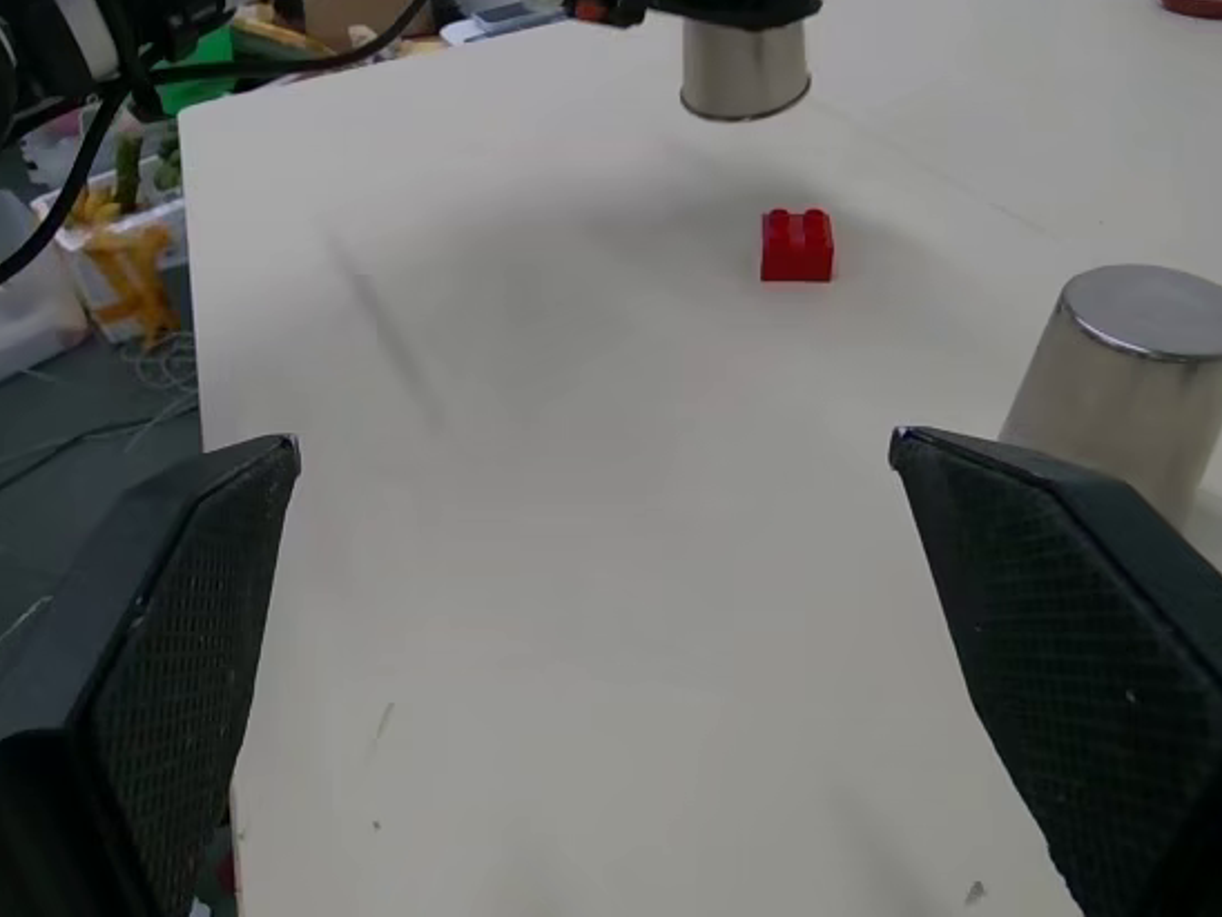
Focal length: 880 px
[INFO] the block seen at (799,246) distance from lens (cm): 38.0
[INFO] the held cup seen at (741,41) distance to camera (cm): 37.8
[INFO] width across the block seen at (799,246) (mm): 30
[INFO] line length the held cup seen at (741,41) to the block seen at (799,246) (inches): 3.6
